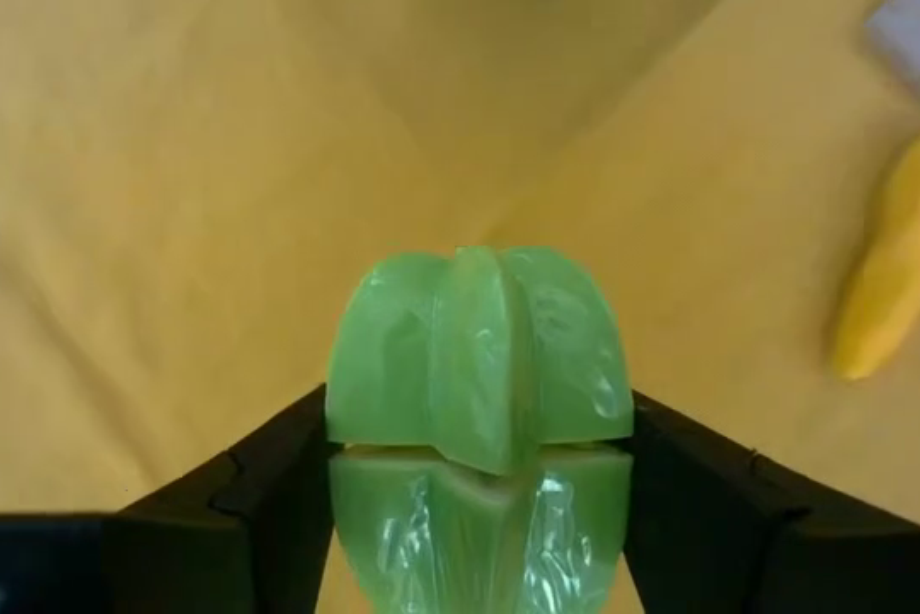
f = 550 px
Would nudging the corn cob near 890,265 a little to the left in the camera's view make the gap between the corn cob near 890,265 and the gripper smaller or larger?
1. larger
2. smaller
2
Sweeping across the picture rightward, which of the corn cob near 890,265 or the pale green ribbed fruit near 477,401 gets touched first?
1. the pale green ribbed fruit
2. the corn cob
1
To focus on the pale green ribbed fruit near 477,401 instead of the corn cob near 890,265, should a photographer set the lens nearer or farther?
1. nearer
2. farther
1
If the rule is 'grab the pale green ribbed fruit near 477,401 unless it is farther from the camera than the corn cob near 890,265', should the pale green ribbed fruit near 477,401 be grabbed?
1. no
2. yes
2
